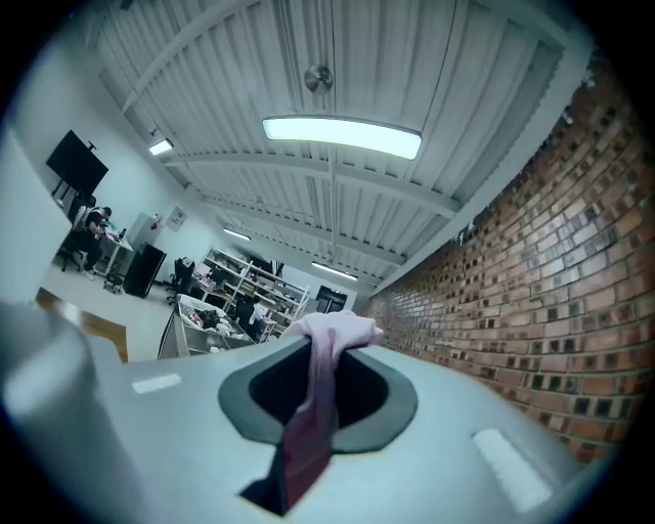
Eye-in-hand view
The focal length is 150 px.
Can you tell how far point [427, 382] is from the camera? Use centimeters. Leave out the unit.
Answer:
5.0
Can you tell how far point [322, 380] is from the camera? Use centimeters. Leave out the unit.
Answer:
8.6
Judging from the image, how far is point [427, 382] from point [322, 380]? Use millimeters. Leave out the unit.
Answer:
64
